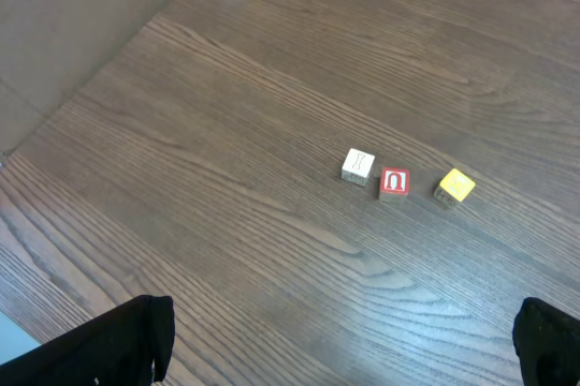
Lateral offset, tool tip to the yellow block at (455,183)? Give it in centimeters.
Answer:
right 13.7
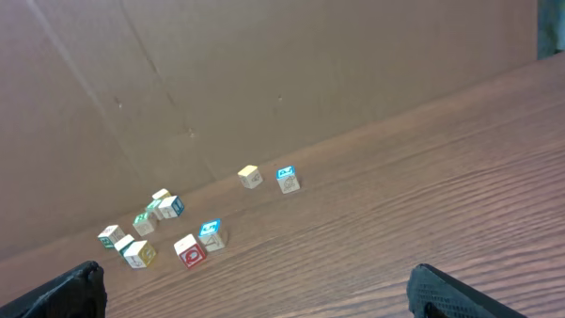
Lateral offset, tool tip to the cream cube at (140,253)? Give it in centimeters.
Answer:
left 19.1
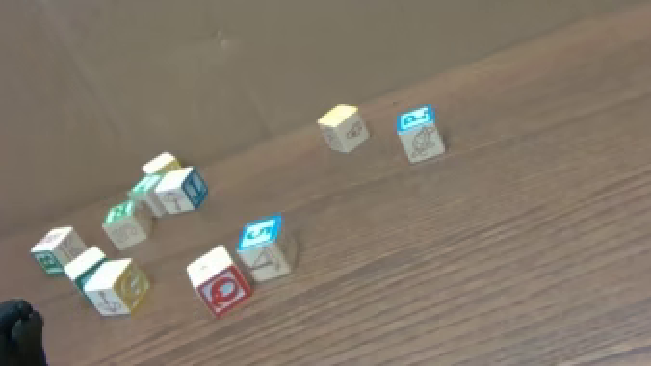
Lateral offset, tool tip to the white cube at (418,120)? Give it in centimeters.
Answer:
right 3.4
